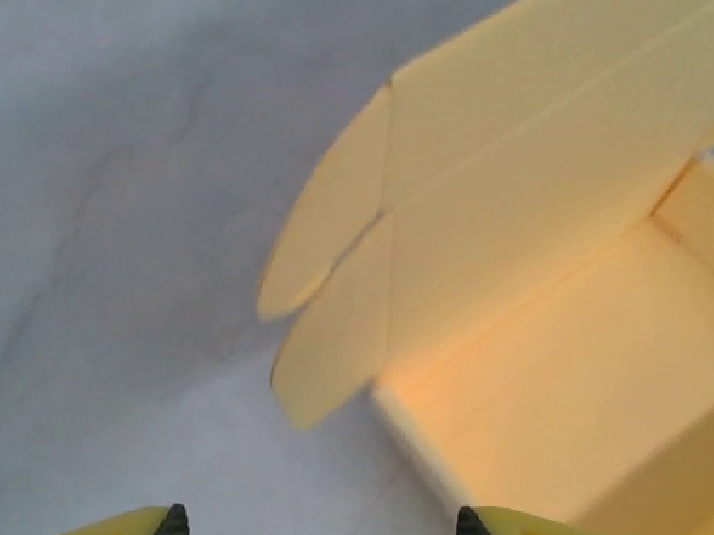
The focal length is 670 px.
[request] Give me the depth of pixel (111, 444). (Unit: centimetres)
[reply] That's 24 cm.
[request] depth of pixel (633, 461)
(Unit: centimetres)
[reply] The camera is 26 cm from pixel (633, 461).
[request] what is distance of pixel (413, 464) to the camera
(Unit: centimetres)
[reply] 26 cm, roughly.
